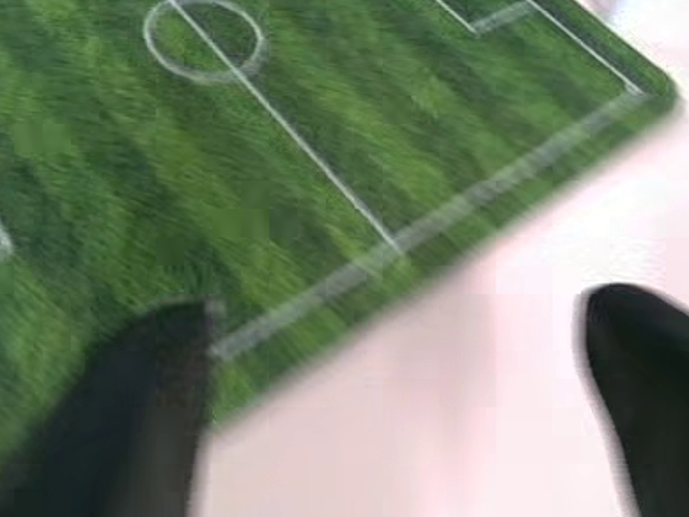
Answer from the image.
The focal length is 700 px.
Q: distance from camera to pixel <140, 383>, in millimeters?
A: 75 millimeters
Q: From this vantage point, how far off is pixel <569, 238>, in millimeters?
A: 176 millimeters
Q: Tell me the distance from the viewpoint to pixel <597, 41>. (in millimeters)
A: 220 millimeters
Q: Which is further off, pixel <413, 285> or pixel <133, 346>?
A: pixel <413, 285>
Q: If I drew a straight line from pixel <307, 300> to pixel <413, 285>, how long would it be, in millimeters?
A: 25 millimeters
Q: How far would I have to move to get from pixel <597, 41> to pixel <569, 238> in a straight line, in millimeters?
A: 81 millimeters
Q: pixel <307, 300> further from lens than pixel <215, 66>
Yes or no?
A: no
